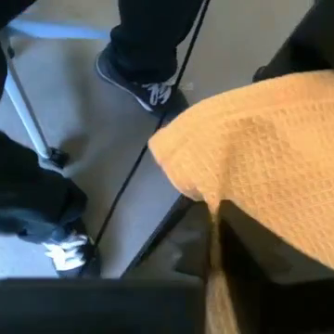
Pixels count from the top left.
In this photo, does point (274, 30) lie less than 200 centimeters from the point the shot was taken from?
yes
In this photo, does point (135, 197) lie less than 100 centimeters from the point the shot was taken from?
yes
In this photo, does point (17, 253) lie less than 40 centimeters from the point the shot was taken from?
no
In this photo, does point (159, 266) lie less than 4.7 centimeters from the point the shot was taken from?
no
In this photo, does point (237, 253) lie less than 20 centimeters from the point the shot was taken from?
yes
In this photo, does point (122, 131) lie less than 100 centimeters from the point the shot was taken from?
yes
